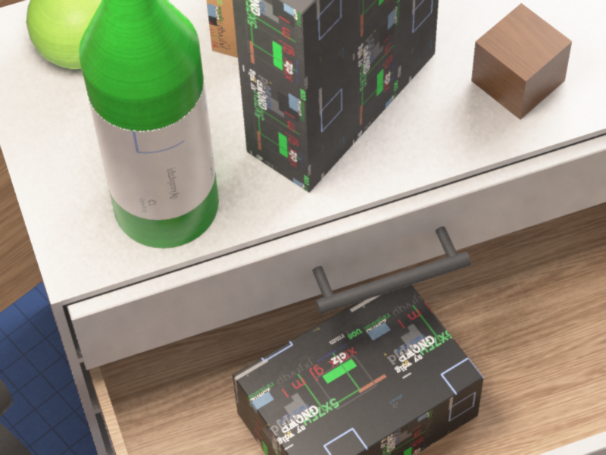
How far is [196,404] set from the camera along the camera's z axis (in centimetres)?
138.4

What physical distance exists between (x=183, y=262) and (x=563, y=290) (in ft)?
1.142

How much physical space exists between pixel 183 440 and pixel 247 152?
0.240m

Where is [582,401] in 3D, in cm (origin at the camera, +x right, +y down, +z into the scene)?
(21.8, 13.6, 137.8)

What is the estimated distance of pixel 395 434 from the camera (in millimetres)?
1297

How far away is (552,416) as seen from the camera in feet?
4.500

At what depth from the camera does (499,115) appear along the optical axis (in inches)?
51.12

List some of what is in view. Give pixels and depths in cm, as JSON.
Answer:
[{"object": "box", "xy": [361, 384], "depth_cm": 131.2}]

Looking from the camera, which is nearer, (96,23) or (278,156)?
(96,23)

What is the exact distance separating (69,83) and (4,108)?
52 millimetres

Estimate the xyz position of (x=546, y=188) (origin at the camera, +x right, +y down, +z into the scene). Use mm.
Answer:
(181, -29, 1311)

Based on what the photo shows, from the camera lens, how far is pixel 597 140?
1.296 metres

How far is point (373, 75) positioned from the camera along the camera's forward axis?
124.5 cm

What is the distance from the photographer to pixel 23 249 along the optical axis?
9.029ft

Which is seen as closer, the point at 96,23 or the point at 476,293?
the point at 96,23

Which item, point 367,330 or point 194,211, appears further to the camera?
point 367,330

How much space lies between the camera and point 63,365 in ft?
5.644

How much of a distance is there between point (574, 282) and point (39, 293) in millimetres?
586
